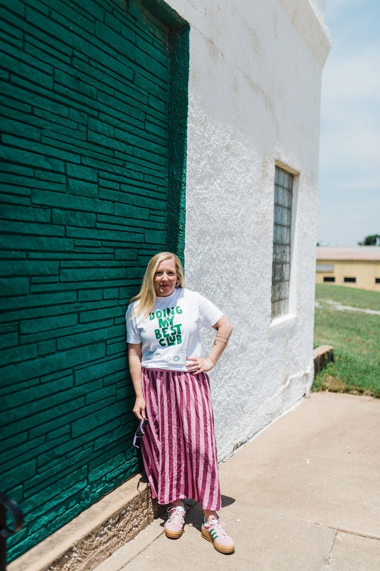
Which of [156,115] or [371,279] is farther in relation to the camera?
[371,279]

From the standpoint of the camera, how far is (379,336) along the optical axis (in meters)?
12.5

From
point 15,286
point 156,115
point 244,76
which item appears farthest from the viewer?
point 244,76

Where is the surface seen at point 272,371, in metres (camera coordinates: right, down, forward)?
(0.91, 0.95, 5.46)

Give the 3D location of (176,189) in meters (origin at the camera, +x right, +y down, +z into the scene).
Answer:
(-0.10, -0.68, 3.51)

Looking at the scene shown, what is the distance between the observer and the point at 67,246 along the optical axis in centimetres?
258

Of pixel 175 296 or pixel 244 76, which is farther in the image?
pixel 244 76

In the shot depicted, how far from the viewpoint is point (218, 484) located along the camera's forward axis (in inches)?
121

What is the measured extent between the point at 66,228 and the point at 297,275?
431 centimetres

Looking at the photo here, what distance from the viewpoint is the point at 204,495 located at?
3.07 meters

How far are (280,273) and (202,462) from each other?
3.36m

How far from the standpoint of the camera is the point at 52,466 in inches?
98.8

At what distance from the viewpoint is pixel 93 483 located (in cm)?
285

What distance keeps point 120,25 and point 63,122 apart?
2.85ft

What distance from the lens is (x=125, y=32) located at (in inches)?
118

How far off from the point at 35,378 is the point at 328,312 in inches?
682

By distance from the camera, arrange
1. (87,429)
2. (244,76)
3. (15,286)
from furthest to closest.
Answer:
(244,76) > (87,429) > (15,286)

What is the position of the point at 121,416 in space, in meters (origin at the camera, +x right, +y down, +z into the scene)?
(-0.43, 0.83, 3.12)

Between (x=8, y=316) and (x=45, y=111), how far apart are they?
1011mm

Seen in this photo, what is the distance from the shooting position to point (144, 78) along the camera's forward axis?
321 centimetres

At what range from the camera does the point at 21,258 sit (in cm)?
229

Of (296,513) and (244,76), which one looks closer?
(296,513)

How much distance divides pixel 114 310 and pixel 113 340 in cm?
18
